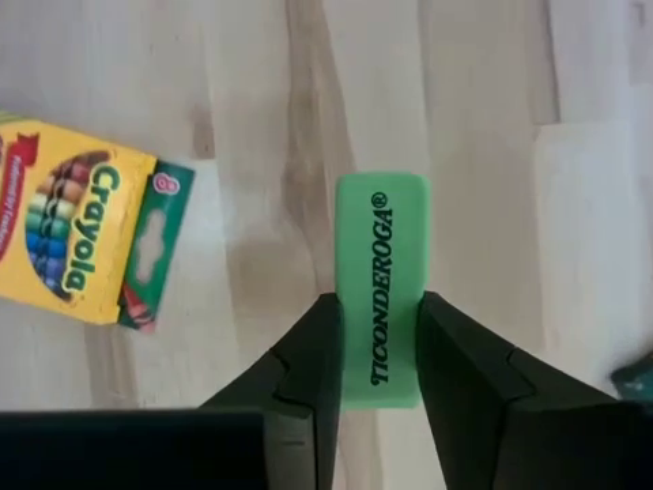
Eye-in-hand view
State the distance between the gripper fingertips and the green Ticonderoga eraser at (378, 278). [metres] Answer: ~0.015 metres
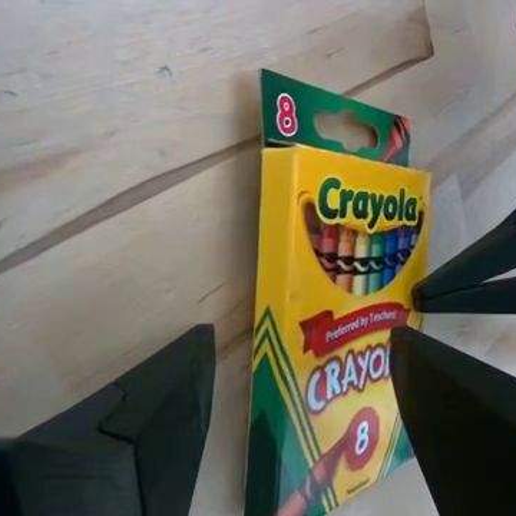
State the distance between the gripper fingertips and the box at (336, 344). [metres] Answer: ~0.019 metres
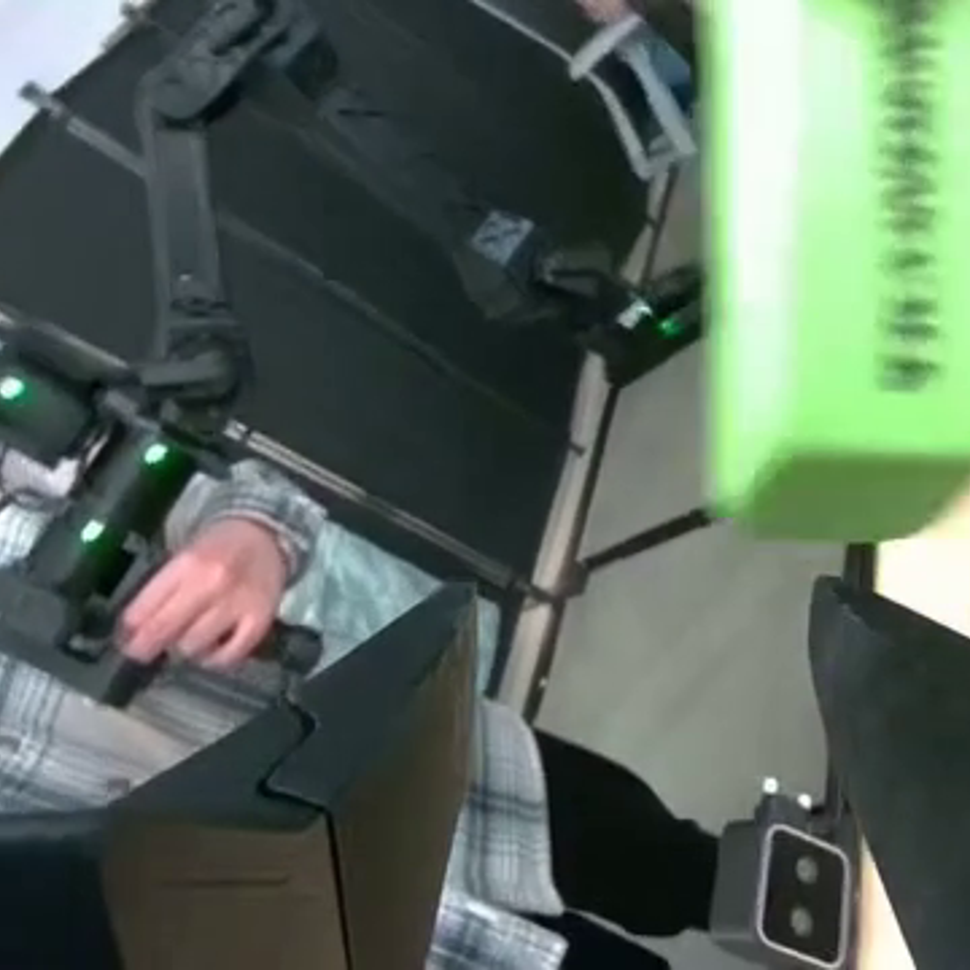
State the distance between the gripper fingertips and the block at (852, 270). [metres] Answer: ~0.057 metres
